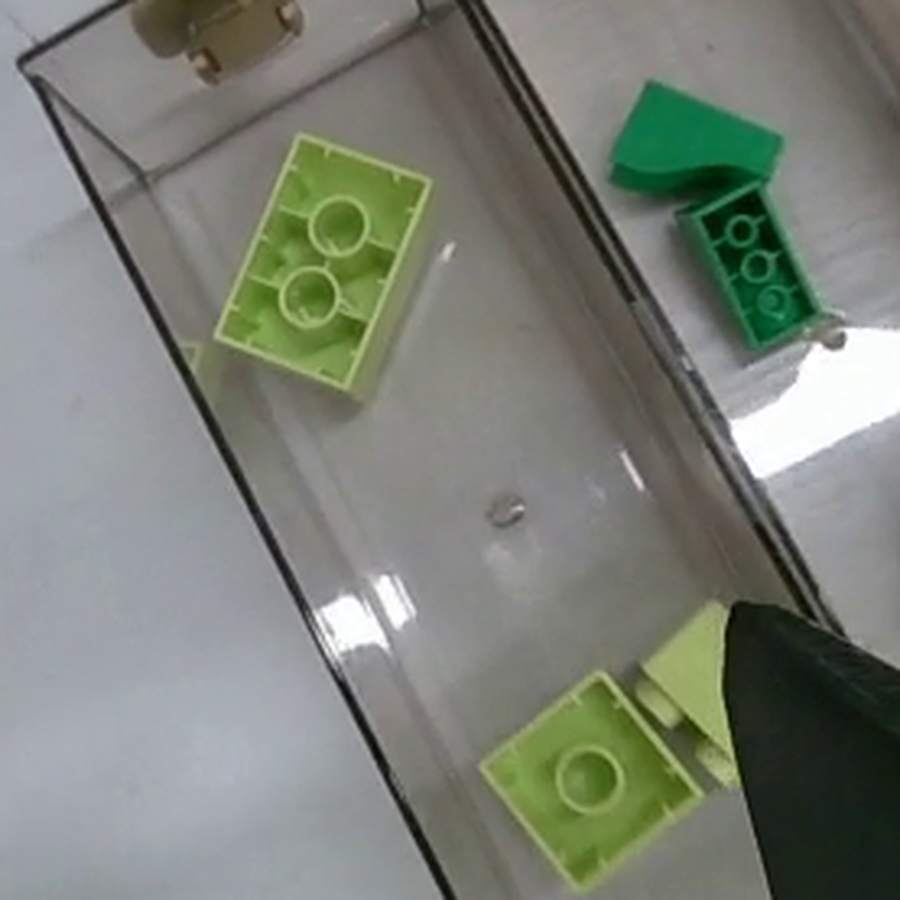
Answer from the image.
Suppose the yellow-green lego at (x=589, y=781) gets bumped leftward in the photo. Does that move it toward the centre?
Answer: Yes
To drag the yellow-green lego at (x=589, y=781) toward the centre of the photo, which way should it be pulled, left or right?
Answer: Left
